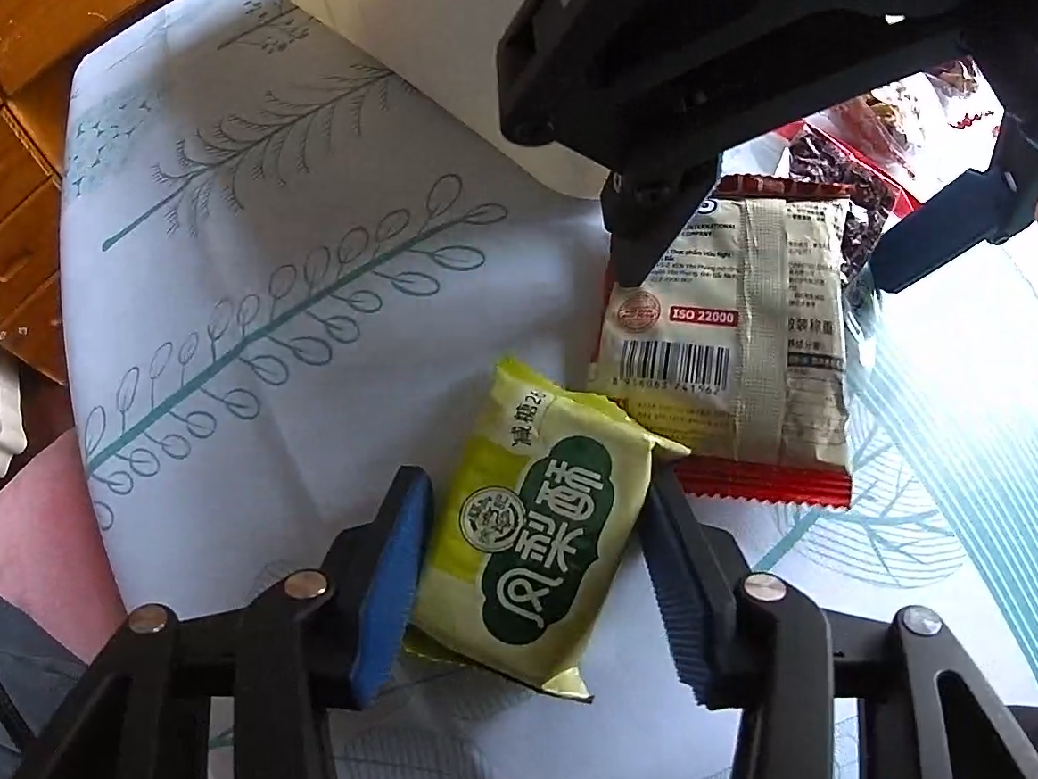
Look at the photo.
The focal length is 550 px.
With a gradient filter shading the upper part of the frame, which of the Lipo pack near <745, 347> or the green pack near <545, 557> receives heavier shading?
Answer:
the Lipo pack
Scanning the photo from right to left, which object comes up first: the green pack near <545, 557> or the Lipo pack near <745, 347>?
Answer:
the Lipo pack
If a robot correctly reported which side of the green pack near <545, 557> the Lipo pack near <745, 347> is on, what did it report, left or right?
Answer:
right
